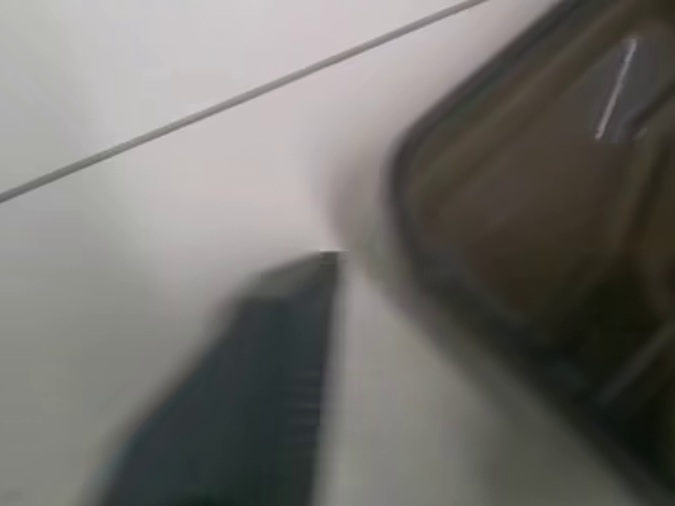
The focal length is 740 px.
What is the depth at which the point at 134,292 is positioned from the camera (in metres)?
0.12

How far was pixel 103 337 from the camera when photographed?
114 millimetres

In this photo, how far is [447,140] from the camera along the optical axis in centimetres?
11.2

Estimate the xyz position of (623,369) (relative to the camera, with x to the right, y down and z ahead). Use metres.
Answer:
(0.040, 0.016, 0.099)

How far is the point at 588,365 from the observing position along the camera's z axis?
0.10 metres

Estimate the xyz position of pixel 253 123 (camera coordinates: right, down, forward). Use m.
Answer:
(-0.014, -0.022, 0.126)

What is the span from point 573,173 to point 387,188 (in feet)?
0.10

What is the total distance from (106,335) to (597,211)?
75 millimetres

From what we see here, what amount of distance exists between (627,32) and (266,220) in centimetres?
6.9

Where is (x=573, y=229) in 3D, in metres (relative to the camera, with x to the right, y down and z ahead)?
(0.035, -0.003, 0.107)

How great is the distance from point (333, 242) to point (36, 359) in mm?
46

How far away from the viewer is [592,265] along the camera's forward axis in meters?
0.10

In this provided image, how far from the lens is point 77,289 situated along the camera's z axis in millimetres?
118

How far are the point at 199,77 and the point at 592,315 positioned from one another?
78mm

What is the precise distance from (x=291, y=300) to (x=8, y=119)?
7.0 cm

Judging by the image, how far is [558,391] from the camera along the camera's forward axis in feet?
0.32

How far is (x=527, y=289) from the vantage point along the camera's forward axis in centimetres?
10.4

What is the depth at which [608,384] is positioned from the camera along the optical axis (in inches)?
3.88

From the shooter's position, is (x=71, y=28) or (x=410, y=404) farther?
(x=71, y=28)
